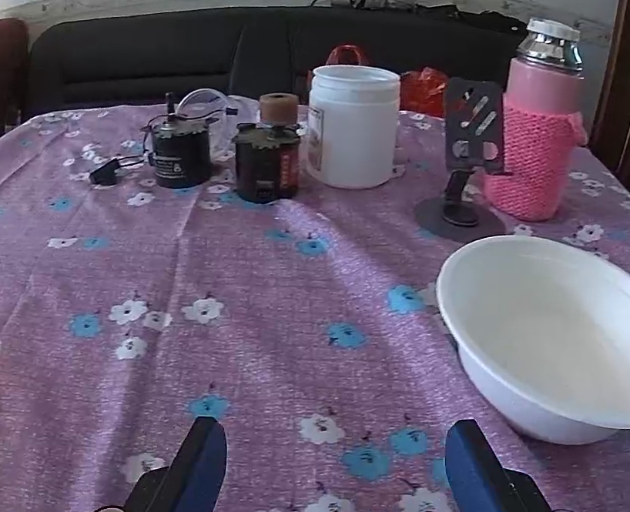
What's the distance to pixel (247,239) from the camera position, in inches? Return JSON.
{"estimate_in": 14.0}

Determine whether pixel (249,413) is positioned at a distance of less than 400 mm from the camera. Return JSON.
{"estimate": true}

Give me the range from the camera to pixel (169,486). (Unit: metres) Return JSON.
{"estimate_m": 0.083}

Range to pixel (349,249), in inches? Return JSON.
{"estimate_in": 12.8}

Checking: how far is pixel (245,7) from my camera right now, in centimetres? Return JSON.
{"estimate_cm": 144.7}

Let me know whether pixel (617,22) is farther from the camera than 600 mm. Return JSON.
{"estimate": true}

